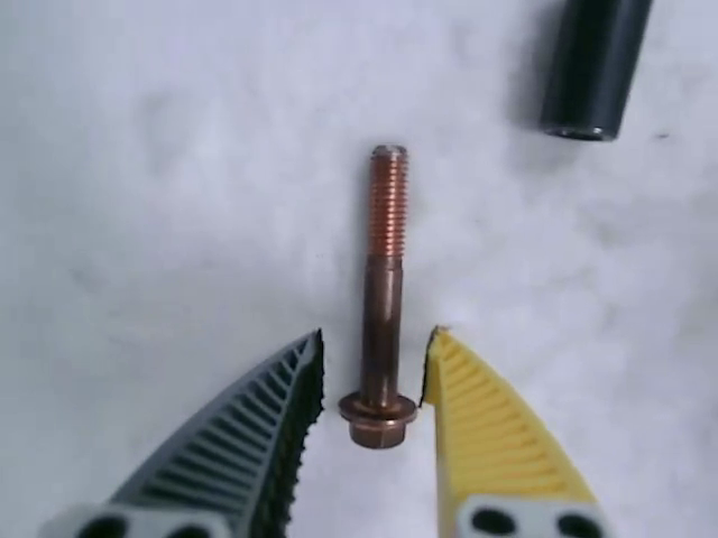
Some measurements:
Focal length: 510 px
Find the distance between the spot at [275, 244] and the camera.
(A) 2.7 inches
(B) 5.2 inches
(B) 5.2 inches
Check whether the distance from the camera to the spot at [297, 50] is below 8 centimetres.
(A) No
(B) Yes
(A) No
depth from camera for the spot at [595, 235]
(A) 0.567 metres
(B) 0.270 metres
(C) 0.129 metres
(C) 0.129 metres
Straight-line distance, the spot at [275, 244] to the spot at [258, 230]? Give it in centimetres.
0.6 centimetres
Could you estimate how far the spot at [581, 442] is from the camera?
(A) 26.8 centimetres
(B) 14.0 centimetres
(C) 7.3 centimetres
(B) 14.0 centimetres
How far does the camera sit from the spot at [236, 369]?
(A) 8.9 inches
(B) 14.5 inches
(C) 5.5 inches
(C) 5.5 inches
